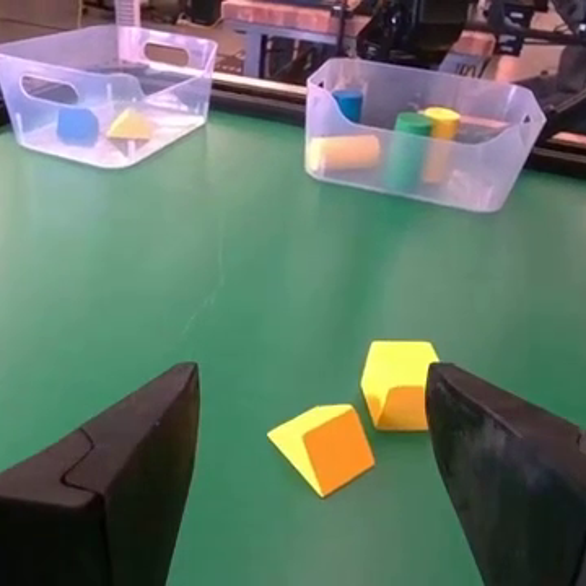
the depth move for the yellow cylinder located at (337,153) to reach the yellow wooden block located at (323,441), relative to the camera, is closer
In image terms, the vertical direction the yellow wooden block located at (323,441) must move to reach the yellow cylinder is up.
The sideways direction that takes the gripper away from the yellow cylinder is left.
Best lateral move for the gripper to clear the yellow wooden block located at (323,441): left.
